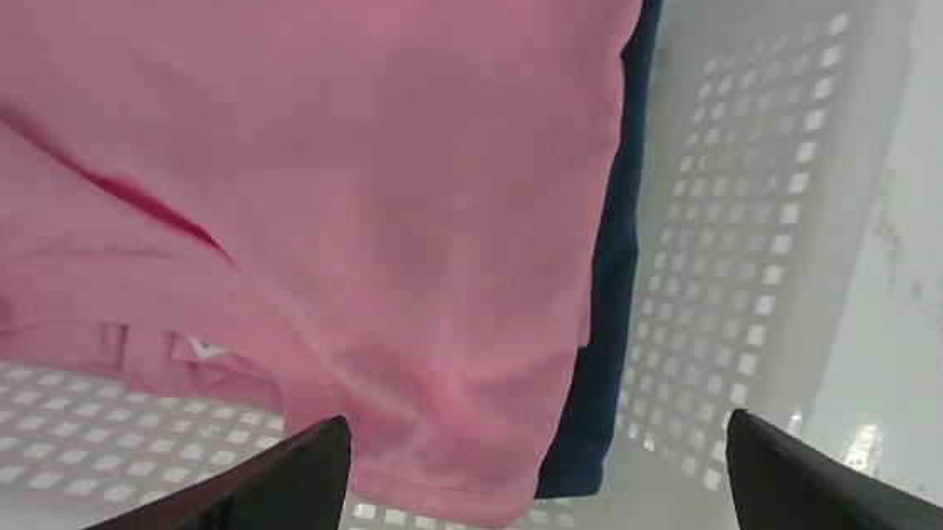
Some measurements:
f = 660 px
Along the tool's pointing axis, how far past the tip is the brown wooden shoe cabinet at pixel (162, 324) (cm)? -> Can't see any brown wooden shoe cabinet
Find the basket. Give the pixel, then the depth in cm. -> (754, 245), 22.6 centimetres
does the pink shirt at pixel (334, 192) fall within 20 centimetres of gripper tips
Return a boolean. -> True
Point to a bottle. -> Not in frame
